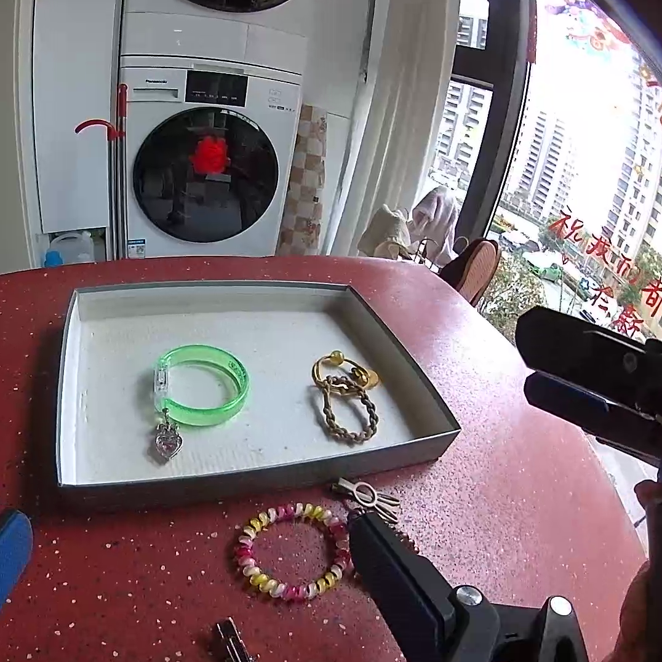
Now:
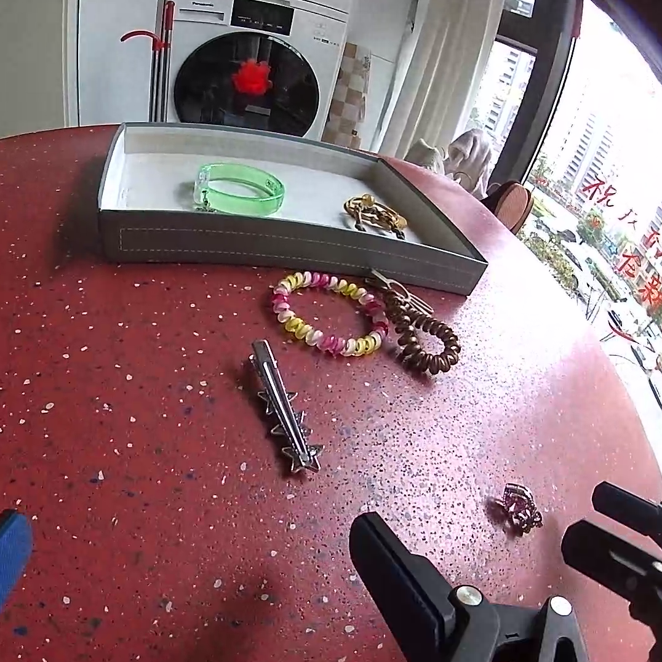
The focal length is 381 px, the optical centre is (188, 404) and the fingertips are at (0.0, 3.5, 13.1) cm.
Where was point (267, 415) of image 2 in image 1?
out of view
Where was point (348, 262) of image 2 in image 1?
[314, 479]
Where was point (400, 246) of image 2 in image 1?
[367, 455]
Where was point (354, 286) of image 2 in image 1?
[320, 509]
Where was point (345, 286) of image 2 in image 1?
[311, 511]
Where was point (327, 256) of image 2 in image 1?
[292, 482]
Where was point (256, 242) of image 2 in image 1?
[220, 487]
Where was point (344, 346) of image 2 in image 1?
[305, 593]
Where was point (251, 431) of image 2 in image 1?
out of view
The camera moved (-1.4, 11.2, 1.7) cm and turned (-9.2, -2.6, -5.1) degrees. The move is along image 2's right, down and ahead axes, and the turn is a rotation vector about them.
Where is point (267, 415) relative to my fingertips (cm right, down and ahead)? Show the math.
Same point in image 1: out of view, so can't triangulate
Estimated depth ≈ 16.4 cm
Right of the camera = (x - centre x) * depth / focal length = (267 - 188) * 16.4 / 381 = 3.4 cm
Down from the camera = (y - centre y) * depth / focal length = (415 - 404) * 16.4 / 381 = 0.5 cm
Offset = (right, down, depth) - fingertips = (3.4, 0.5, 16.4) - (0.0, 3.5, 13.1) = (3.4, -3.0, 3.3) cm
Between the fingers? no
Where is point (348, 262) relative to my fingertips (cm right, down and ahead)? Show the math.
Same point in image 1: (314, 479)
Lens distortion: too large to triangulate
Estimated depth ≈ 22.1 cm
Right of the camera ≈ 10.5 cm
Down from the camera ≈ -9.3 cm
Offset = (right, down, depth) - fingertips = (10.5, -9.3, 22.1) - (0.0, 3.5, 13.1) = (10.5, -12.8, 9.0) cm
Between the fingers? no
